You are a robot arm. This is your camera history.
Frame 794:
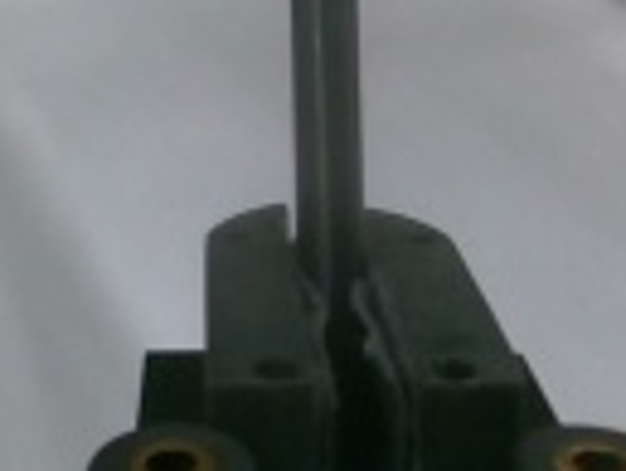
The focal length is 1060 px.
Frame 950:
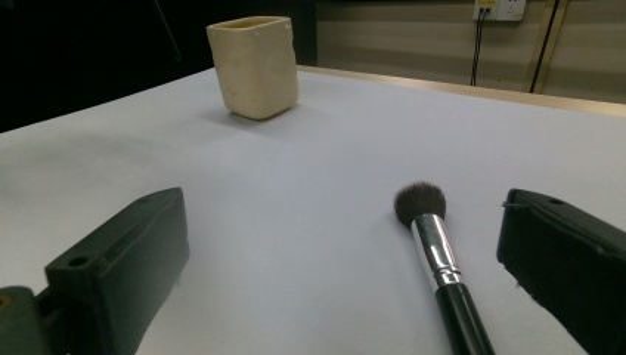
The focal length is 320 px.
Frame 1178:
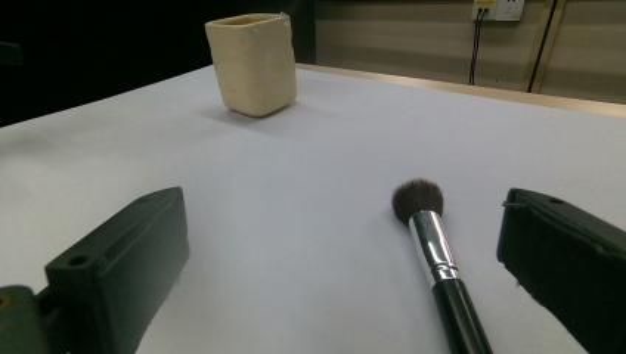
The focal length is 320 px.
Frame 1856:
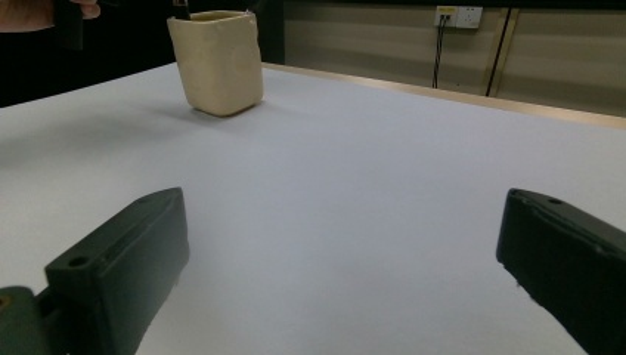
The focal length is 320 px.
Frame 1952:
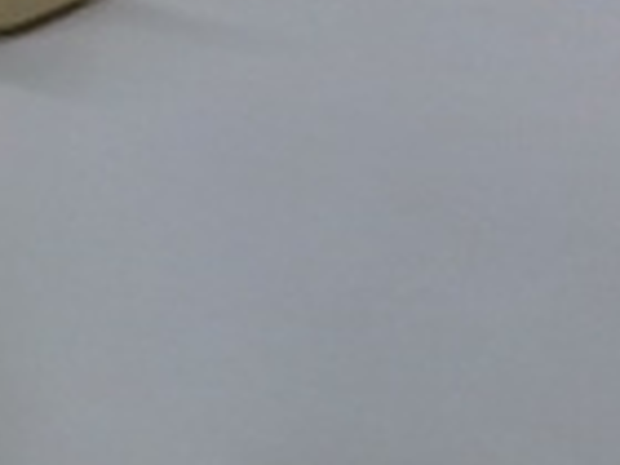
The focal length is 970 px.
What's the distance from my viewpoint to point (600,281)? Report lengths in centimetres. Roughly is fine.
Roughly 25 cm

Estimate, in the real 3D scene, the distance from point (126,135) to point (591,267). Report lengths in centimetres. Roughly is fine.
Roughly 15 cm

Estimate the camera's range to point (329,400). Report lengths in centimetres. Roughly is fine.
Roughly 22 cm

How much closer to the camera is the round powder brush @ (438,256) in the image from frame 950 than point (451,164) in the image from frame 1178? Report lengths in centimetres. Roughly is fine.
10 cm

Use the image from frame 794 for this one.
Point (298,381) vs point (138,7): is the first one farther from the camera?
No

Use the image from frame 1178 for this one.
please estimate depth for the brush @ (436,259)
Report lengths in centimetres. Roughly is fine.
Roughly 17 cm

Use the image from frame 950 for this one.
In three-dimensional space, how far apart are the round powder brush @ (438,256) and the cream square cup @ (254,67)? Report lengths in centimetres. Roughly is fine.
Roughly 29 cm

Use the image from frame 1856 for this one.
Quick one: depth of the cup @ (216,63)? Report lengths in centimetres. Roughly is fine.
Roughly 36 cm

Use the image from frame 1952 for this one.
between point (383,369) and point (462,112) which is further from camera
Point (462,112)

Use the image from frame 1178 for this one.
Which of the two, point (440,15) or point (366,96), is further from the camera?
Point (440,15)

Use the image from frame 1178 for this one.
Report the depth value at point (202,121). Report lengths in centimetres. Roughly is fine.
Roughly 41 cm

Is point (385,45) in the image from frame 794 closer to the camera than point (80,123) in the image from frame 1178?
Yes

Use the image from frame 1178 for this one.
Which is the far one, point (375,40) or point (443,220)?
Point (375,40)

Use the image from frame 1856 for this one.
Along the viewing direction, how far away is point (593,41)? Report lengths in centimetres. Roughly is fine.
Roughly 111 cm

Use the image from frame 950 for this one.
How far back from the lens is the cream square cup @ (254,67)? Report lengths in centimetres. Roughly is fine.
Roughly 36 cm

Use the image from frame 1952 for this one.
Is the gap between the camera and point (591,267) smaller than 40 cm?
Yes

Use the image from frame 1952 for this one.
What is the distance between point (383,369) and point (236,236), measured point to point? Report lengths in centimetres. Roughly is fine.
Roughly 7 cm

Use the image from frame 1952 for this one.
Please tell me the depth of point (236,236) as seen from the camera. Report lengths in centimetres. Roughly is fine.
Roughly 27 cm

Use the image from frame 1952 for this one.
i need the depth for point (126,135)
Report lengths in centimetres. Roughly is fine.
Roughly 32 cm

